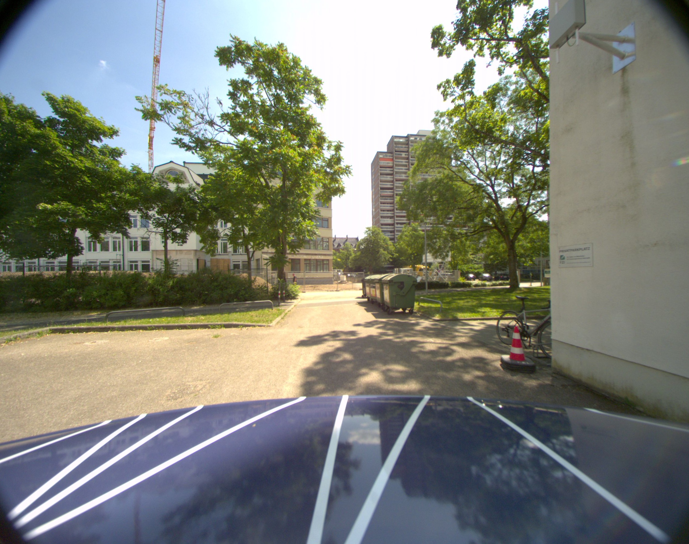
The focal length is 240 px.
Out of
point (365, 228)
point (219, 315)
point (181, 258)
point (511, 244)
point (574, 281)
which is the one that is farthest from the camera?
point (365, 228)

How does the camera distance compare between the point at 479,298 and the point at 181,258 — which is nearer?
the point at 479,298

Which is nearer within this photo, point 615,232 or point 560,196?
point 615,232

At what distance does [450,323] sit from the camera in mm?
7238

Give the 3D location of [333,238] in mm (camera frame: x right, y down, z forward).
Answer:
(-2408, -6942, 46647)

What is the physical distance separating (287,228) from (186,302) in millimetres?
6039

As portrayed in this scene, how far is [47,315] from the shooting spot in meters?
10.4

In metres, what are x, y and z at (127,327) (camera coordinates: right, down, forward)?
(-6.74, 1.62, 7.49)

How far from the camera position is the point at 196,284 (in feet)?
40.1

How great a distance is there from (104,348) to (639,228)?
30.1 ft

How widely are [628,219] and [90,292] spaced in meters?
16.1

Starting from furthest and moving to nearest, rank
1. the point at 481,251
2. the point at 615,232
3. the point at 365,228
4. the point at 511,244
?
the point at 365,228 → the point at 481,251 → the point at 511,244 → the point at 615,232

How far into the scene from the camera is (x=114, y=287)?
35.7 feet

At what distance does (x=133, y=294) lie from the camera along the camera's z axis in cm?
1117

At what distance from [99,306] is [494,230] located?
24.6 meters

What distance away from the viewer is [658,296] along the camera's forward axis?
229 cm

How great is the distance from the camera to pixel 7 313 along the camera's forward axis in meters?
9.83

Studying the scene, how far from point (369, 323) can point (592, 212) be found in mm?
5982

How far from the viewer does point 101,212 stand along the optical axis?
11.4 m

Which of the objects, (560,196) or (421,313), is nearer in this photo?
(560,196)

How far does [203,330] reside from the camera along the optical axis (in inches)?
260

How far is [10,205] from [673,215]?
763 inches

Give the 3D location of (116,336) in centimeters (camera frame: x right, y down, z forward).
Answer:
(-605, 163, 639)
